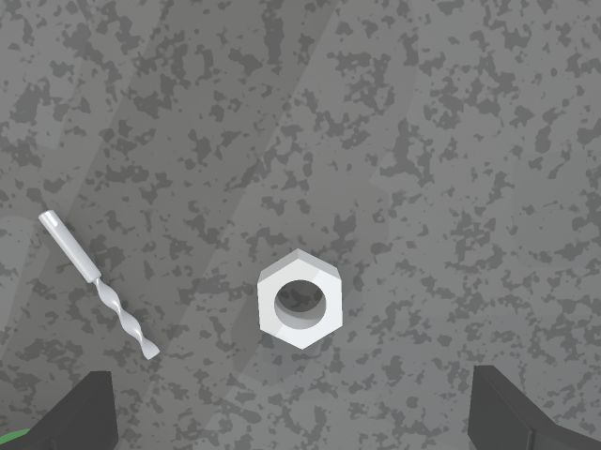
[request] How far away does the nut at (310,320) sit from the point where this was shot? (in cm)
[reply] Close to 15.5 centimeters.
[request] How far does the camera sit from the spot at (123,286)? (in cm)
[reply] About 16.2 centimeters from the camera.
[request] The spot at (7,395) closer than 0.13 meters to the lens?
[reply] nope
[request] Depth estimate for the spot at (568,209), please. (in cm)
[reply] The camera is 15.9 centimeters from the spot at (568,209).
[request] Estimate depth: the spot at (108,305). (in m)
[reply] About 0.159 meters from the camera.
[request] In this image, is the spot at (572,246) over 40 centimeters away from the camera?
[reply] nope
